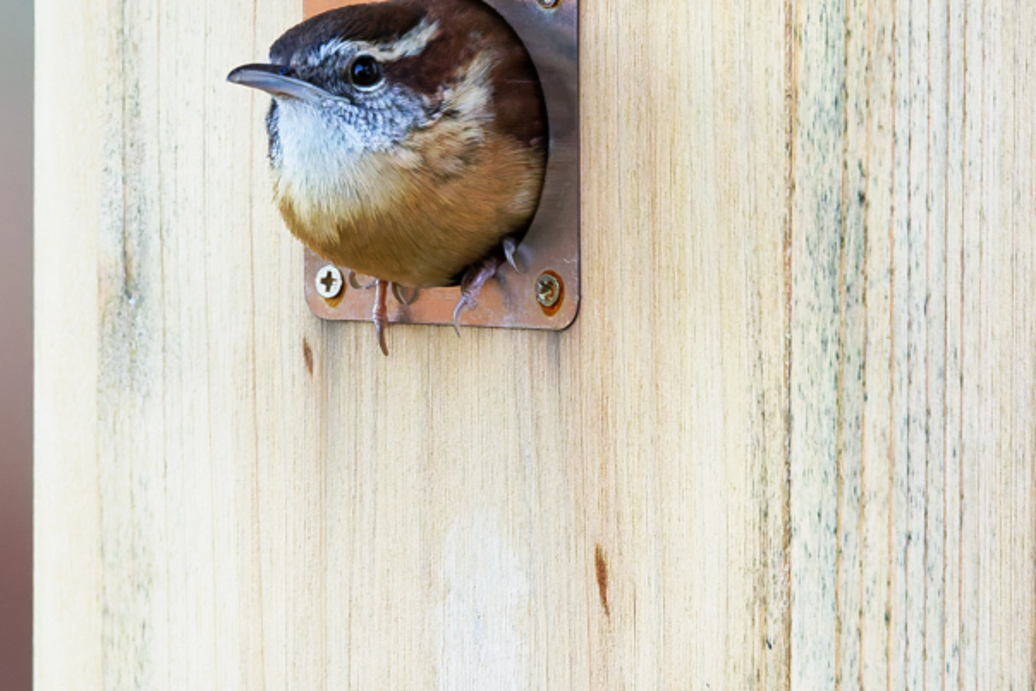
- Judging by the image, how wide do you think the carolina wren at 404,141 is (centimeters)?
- Approximately 4.6 cm.
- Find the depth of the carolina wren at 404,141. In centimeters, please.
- Approximately 32.5 cm.
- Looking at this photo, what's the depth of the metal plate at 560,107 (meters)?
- Approximately 0.339 m.
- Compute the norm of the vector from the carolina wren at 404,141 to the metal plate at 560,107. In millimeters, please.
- Approximately 28 mm.
